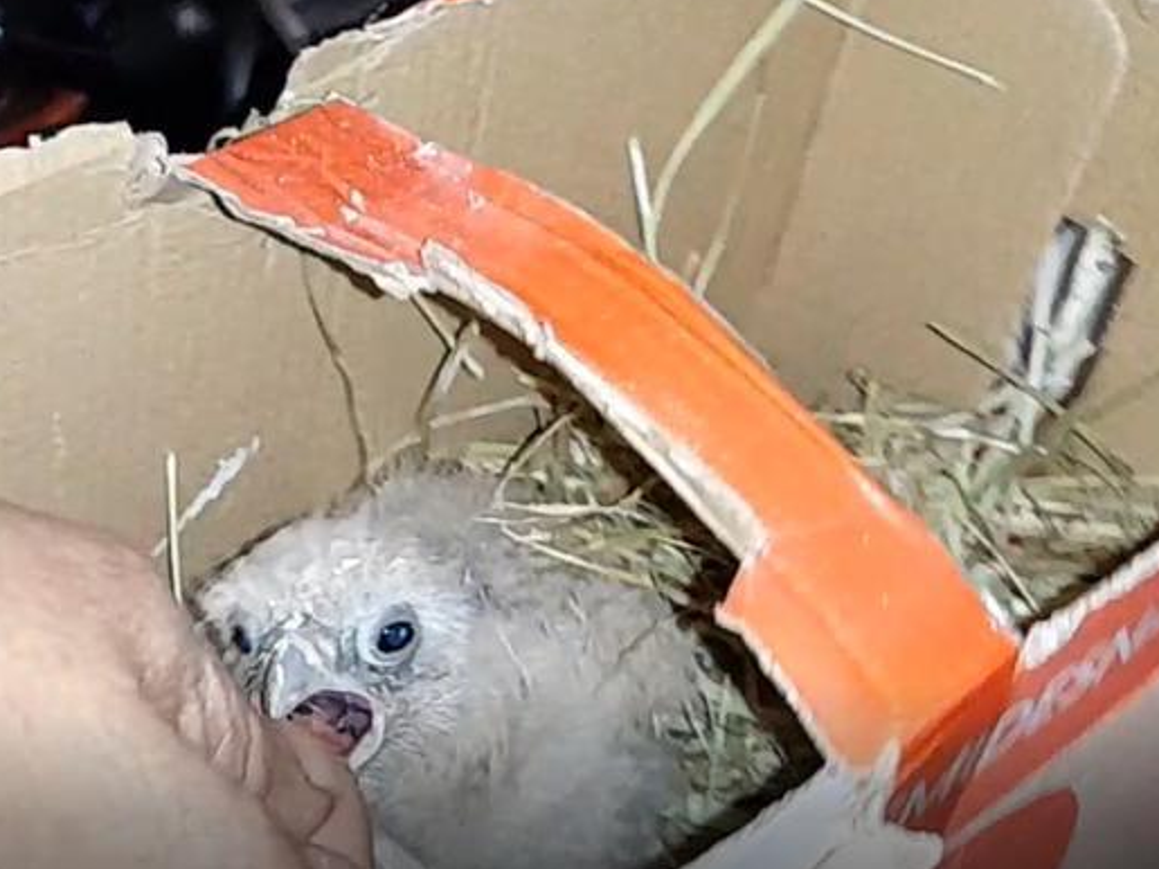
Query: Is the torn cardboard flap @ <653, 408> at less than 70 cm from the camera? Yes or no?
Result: yes
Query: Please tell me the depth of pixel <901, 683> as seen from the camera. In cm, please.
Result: 43.6 cm
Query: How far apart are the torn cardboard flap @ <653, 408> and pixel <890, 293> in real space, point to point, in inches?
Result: 9.8 in
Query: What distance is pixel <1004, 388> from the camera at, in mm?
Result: 676 mm
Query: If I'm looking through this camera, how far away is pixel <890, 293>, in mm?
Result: 691 mm
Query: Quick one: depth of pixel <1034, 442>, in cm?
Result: 66.8 cm
